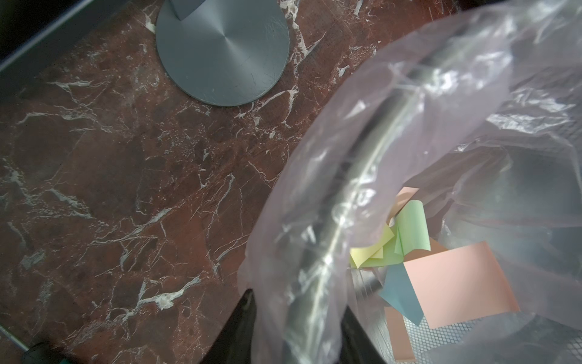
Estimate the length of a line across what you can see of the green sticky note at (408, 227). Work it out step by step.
Real span ≈ 5.0 cm
Edges: (405, 205), (412, 250)
Apparent span = √((412 - 405)² + (250 - 205)²) = 46 px
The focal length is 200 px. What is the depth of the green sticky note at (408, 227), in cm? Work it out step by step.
Distance = focal length × real span / apparent span = 200 × 5.0 / 46 = 21.7 cm
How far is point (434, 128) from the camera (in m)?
0.06
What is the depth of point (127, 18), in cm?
30.9
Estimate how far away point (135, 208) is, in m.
0.29
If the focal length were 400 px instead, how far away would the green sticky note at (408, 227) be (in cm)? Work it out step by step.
Distance = focal length × real span / apparent span = 400 × 5.0 / 46 = 43.5 cm
